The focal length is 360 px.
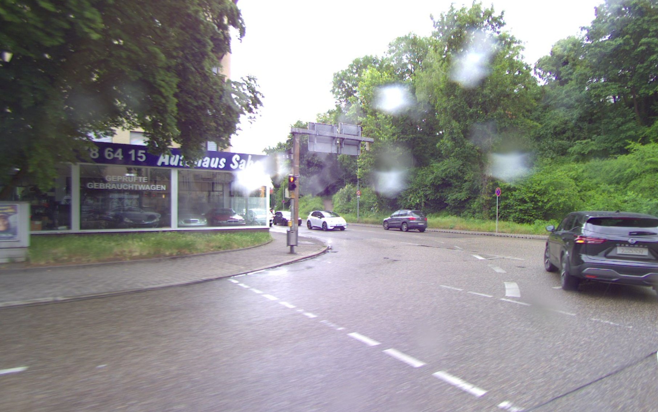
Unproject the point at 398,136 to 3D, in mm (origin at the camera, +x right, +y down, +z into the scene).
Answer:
(8407, -8091, 43486)

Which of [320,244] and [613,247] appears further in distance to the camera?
[320,244]

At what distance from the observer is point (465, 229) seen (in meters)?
27.4

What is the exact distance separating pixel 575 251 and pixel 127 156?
17.3 m

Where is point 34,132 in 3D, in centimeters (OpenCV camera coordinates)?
(-713, -171, 867)

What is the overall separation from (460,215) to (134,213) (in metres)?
26.4

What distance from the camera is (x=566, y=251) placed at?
22.0 feet

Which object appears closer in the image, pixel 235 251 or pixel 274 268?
pixel 274 268

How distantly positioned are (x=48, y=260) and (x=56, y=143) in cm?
293

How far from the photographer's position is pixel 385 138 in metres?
38.0

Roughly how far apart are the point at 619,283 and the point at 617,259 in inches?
15.8

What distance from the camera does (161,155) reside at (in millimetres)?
17254

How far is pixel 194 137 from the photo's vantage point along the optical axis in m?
12.2

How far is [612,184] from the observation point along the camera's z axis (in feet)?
88.9

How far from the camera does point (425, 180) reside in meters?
36.8

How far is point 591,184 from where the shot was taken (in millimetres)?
28226

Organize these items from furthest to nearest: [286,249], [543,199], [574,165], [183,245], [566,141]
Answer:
[566,141]
[574,165]
[543,199]
[286,249]
[183,245]

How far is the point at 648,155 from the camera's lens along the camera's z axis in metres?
24.2

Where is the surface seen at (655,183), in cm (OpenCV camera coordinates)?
(2191, -147, 2407)

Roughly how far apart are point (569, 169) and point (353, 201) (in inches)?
1025

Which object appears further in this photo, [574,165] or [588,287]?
[574,165]

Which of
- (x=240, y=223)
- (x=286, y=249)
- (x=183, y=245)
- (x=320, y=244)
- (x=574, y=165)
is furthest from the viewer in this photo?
(x=574, y=165)

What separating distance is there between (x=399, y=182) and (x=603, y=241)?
3633 cm
